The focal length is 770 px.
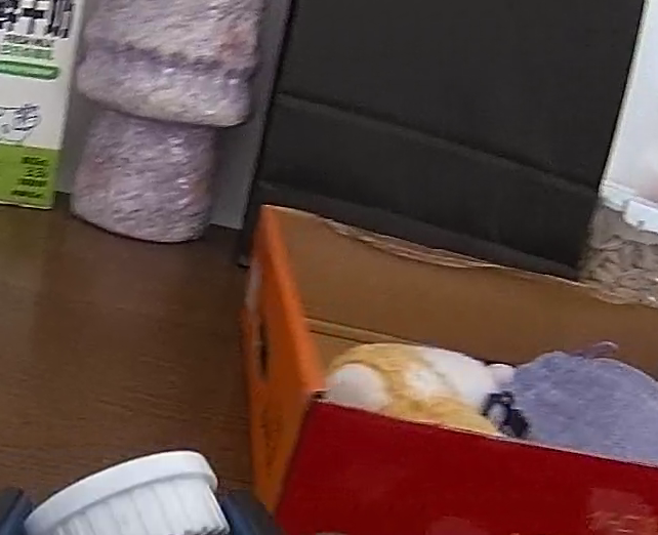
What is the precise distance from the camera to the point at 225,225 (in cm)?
63.5

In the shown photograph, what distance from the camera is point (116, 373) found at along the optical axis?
35.7cm

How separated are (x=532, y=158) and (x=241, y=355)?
276 mm

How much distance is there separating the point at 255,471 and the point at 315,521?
6.4 centimetres

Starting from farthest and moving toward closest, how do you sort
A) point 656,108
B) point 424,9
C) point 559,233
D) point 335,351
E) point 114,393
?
point 656,108, point 559,233, point 424,9, point 335,351, point 114,393

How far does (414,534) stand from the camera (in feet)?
0.842

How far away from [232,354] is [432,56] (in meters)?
0.265

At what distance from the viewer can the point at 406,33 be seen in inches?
20.78

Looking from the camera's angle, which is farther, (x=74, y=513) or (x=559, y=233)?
(x=559, y=233)

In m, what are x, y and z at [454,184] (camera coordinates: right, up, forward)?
(0.094, 0.060, 0.559)

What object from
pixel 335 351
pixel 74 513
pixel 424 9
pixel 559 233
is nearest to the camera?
pixel 74 513

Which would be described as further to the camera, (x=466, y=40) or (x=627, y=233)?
(x=627, y=233)

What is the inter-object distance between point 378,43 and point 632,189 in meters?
0.311

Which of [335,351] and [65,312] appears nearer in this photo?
[65,312]

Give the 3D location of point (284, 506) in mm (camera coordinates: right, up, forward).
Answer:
(-13, -79, 246)

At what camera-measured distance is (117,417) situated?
1.058 ft

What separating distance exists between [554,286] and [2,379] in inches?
13.38

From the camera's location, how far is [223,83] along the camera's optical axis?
1.723 feet

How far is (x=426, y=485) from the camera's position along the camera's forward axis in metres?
0.248

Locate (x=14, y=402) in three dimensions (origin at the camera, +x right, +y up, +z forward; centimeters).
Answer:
(-13.4, -5.8, 30.7)

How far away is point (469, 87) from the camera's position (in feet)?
1.775

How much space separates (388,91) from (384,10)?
0.190ft

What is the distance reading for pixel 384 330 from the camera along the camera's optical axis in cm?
47.9
